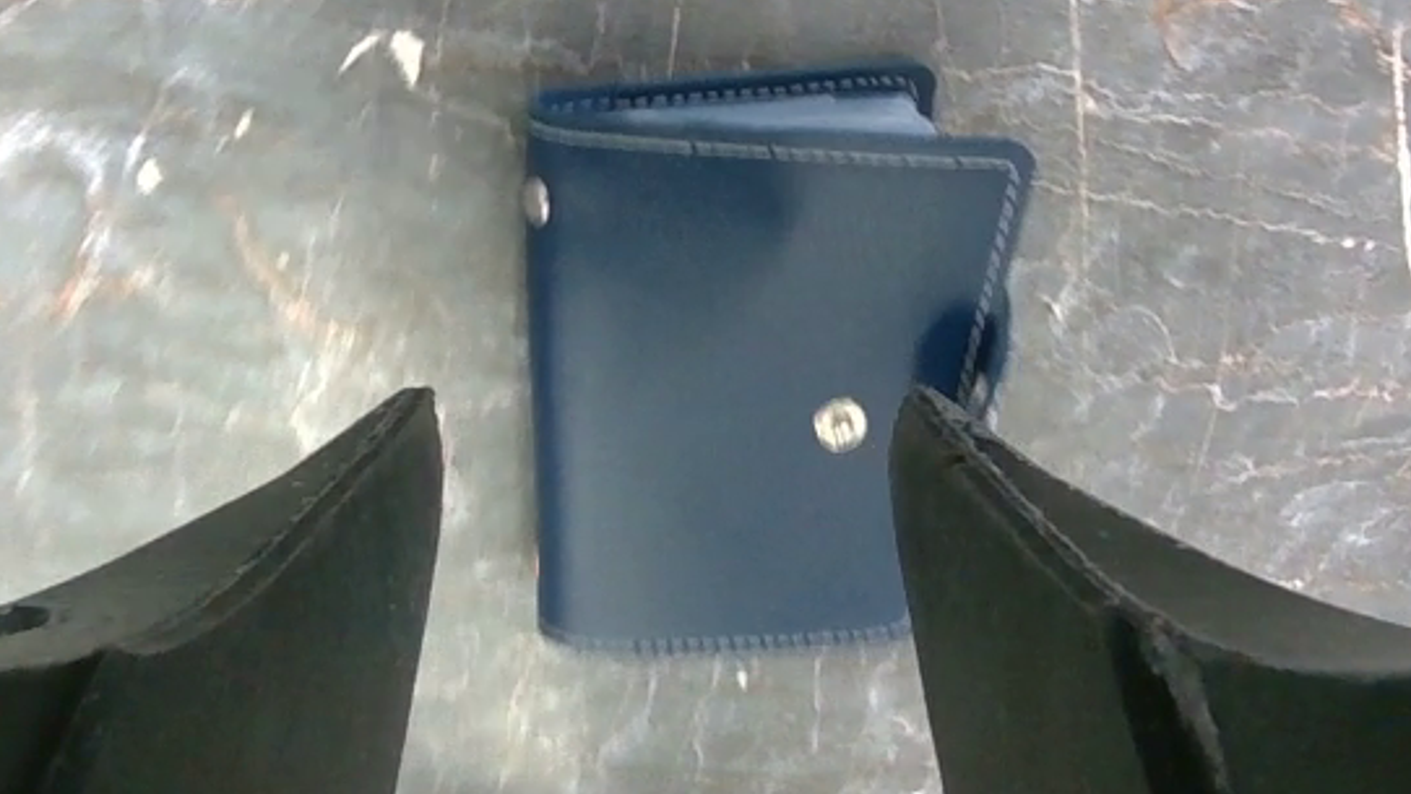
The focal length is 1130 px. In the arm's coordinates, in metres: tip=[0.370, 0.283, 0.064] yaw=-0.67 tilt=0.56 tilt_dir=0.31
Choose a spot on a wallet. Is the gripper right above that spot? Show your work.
Wallet: at (764, 225)
Going straight down, the gripper lands at: (595, 298)
Error right in the picture ~ 0.026 m
Error up in the picture ~ 0.012 m
Picture right, in the arm's axes = (cos(yaw), sin(yaw)) = (cos(-0.67), sin(-0.67)) = (0.784, -0.621)
Picture up, in the arm's axes = (-sin(yaw), cos(yaw)) = (0.621, 0.784)
Move = error right * picture right + error up * picture up = 0.026 * (0.784, -0.621) + 0.012 * (0.621, 0.784) = (0.028, -0.007) m
Goal = tip + move = (0.370, 0.283) + (0.028, -0.007) = (0.398, 0.276) m
Distance to move = sqrt(0.028**2 + (-0.007)**2) = 0.029 m
Lined up (within 0.02 m)? 0.029 >= 0.02, so no
